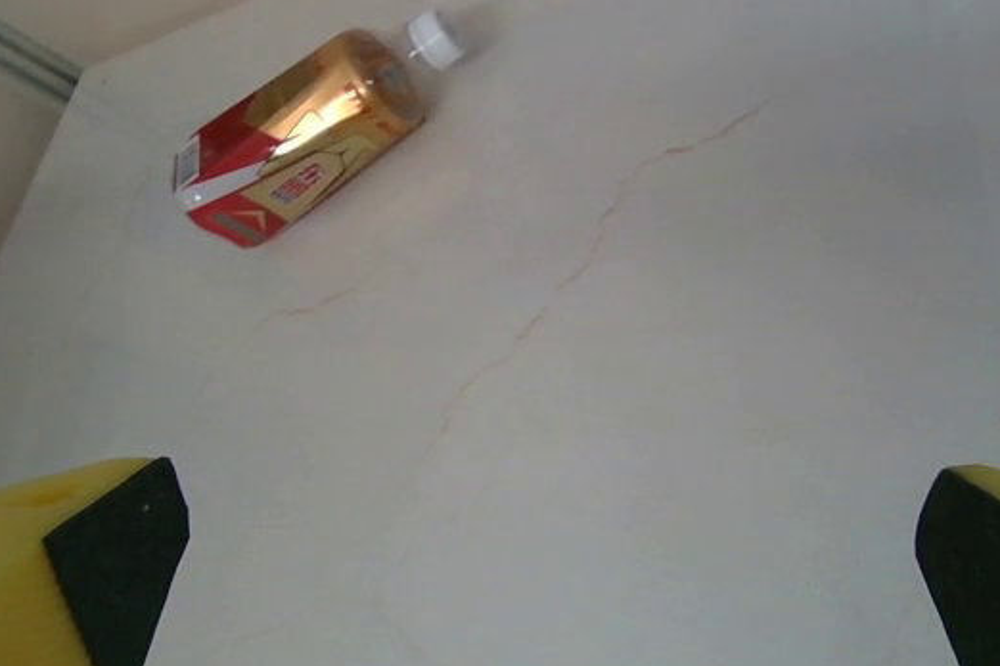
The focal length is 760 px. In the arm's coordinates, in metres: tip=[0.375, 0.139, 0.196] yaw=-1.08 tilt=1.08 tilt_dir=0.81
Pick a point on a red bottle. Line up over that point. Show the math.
Red bottle: at (305, 144)
Spot straight below the gripper: (845, 597)
Gap right in the picture ≈ -0.227 m
Gap up in the picture ≈ 0.221 m
Picture right, in the arm's axes = (cos(yaw), sin(yaw)) = (cos(-1.08), sin(-1.08)) = (0.471, -0.882)
Picture up, in the arm's axes = (-sin(yaw), cos(yaw)) = (0.882, 0.471)
Move = gap right × picture right + gap up × picture up = -0.227 × (0.471, -0.882) + 0.221 × (0.882, 0.471) = (0.088, 0.304) m
Target = tip + move = (0.375, 0.139) + (0.088, 0.304) = (0.463, 0.443) m
Length of the move = √(0.088² + 0.304²) = 0.316 m
Lined up before the move (within 0.02 m)? 0.316 ≥ 0.02, so no
